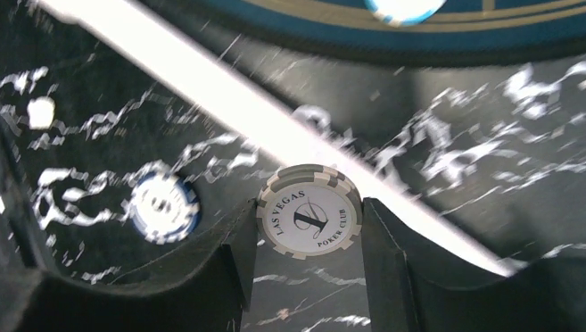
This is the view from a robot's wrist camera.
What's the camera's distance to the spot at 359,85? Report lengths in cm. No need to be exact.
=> About 20 cm.
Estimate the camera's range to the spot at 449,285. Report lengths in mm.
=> Roughly 63 mm.
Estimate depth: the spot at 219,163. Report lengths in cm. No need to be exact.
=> The depth is 23 cm.
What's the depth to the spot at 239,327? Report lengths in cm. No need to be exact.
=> Looks like 11 cm.
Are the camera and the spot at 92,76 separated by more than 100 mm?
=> Yes
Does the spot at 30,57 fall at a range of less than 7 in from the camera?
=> No
